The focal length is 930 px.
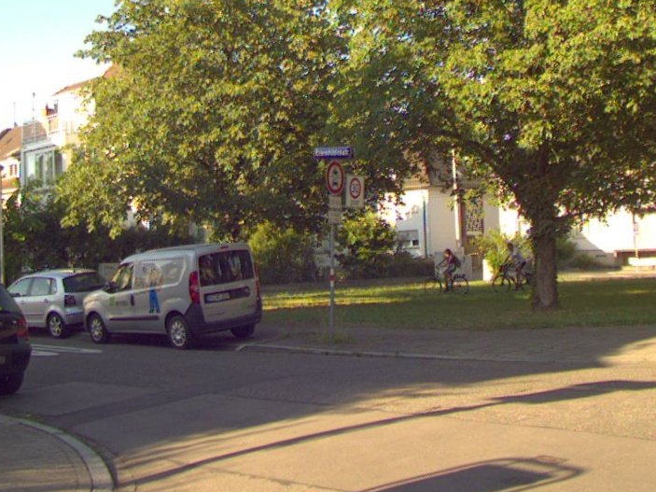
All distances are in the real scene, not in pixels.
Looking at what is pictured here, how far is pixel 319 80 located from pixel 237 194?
182 inches

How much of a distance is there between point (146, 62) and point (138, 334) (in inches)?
354

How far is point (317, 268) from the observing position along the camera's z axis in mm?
44890

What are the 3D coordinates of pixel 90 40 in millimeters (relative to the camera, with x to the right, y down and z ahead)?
(-6805, -5666, 25696)

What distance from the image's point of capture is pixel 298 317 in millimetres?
19986

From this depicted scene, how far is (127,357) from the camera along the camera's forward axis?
13.6m

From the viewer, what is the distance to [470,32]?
21.6 meters

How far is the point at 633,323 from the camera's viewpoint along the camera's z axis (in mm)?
17481

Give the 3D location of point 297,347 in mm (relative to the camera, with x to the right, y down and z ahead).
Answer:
(-559, 1632, 15639)

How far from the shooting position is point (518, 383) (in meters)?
10.6

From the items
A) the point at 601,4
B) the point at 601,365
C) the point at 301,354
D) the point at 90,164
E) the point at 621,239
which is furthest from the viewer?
the point at 621,239

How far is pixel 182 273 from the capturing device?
1693 centimetres

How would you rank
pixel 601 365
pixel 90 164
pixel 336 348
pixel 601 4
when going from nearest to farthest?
pixel 601 365 → pixel 336 348 → pixel 601 4 → pixel 90 164

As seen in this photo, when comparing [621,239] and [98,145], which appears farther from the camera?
[621,239]

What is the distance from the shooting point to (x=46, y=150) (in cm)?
4429

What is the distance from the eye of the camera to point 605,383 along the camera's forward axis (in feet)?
34.2

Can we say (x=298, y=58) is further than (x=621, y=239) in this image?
No

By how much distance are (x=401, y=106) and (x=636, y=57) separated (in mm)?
4828

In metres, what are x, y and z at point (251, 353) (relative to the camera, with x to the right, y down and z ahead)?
(-1.20, 1.58, 14.27)

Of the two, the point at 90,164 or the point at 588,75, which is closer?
the point at 588,75

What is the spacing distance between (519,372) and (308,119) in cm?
1460

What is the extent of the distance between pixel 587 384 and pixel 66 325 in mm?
13381

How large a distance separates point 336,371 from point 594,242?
63044 millimetres
